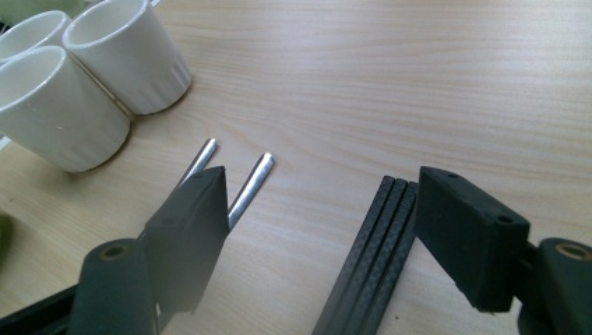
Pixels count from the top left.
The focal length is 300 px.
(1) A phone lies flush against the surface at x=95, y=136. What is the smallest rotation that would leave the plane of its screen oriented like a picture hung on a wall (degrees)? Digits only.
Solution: 2
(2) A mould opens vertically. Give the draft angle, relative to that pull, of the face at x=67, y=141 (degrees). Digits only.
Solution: 0
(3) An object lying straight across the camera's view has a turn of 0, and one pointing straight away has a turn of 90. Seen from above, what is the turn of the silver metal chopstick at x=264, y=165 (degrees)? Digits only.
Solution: 61
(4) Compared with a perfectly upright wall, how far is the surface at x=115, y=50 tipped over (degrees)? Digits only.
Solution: 3
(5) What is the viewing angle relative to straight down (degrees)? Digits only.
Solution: 36
